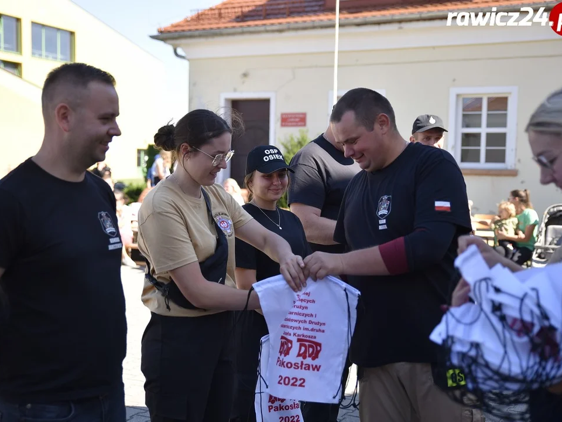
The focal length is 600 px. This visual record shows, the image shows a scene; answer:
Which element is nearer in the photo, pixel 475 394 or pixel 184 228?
pixel 475 394

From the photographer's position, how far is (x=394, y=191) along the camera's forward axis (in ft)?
9.27

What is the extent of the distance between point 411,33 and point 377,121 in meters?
11.9

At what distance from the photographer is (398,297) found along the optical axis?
2797mm

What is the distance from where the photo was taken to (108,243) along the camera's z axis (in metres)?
2.51

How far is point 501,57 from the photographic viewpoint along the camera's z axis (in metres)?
13.2

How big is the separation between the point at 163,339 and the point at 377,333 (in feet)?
3.51

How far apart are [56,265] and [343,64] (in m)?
13.3

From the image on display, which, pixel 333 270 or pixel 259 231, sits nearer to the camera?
pixel 333 270

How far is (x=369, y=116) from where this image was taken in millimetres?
2930

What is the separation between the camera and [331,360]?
295cm

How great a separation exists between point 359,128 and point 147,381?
1.67 m

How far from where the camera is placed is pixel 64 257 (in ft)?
7.54

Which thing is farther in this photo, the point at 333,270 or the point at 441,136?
the point at 441,136

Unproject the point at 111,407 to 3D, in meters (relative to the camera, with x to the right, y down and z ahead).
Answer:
(-0.71, 0.82, 2.53)

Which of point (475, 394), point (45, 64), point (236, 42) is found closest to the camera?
point (475, 394)

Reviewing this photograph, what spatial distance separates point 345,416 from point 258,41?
12.4 m

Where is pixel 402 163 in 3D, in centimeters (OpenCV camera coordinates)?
(58, -23, 291)

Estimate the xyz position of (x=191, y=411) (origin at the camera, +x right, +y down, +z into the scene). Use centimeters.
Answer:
(-45, 101, 302)

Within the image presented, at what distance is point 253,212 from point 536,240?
759 centimetres

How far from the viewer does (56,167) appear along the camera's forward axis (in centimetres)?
243

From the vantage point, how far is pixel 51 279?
2.29 metres

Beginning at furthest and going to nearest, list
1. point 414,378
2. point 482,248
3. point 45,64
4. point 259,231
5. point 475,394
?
point 45,64 → point 259,231 → point 414,378 → point 482,248 → point 475,394
